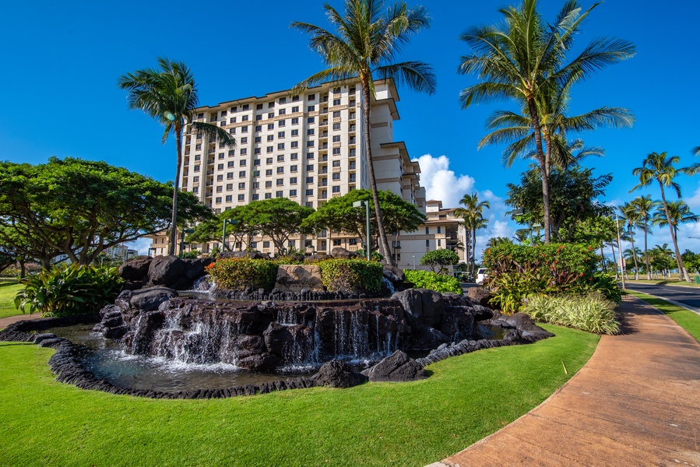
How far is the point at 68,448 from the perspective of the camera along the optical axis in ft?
11.4

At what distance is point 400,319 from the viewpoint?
1040 centimetres

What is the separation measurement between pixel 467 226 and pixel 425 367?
59.9 metres

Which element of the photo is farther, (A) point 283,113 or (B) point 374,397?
(A) point 283,113

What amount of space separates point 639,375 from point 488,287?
10.6 meters

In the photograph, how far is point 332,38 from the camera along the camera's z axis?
1777 cm

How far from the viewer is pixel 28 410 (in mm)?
4391

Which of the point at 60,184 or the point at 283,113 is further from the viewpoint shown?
the point at 283,113

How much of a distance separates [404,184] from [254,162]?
98.9 feet

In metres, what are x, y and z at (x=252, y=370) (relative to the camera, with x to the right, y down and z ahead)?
(-2.16, 3.05, 7.85)

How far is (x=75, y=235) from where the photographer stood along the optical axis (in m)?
30.0

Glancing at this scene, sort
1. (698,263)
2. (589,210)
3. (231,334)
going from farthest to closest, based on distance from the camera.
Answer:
1. (698,263)
2. (589,210)
3. (231,334)

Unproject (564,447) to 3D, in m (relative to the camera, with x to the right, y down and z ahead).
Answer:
(2.17, 2.17, 3.57)

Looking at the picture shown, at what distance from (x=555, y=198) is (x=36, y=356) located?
23.5m

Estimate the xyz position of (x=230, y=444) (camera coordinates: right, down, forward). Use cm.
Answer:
(-121, 214, 358)

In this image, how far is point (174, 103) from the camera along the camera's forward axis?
901 inches

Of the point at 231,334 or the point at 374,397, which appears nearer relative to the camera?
the point at 374,397

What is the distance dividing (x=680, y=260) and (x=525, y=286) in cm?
4354

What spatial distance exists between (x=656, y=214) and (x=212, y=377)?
6678 cm

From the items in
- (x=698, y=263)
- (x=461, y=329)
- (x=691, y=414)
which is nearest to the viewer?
(x=691, y=414)

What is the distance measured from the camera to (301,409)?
452 cm

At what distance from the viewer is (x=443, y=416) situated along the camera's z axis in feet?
14.0

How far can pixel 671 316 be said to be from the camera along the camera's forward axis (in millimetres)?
13609
